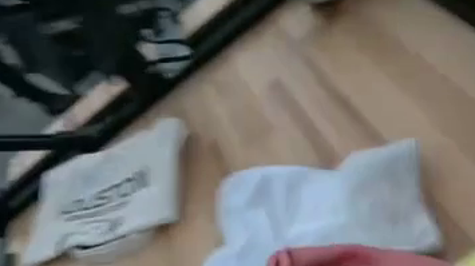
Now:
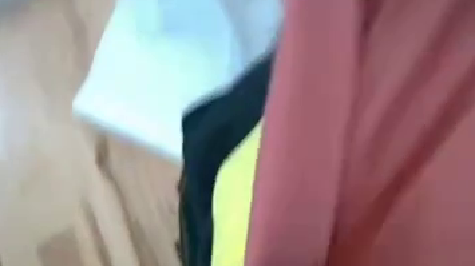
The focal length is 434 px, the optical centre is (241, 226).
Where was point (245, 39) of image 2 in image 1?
out of view
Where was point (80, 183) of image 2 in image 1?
out of view
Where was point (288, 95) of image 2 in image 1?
out of view
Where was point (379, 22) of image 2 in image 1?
out of view
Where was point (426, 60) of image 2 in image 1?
out of view
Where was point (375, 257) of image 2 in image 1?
out of view
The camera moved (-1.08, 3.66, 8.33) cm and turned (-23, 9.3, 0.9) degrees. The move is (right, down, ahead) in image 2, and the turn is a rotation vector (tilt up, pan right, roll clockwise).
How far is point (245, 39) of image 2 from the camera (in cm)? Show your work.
Same point in image 1: out of view, so can't triangulate
Depth ≈ 31.5 cm
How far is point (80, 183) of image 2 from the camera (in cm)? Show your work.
Same point in image 1: out of view, so can't triangulate
Depth ≈ 37.1 cm
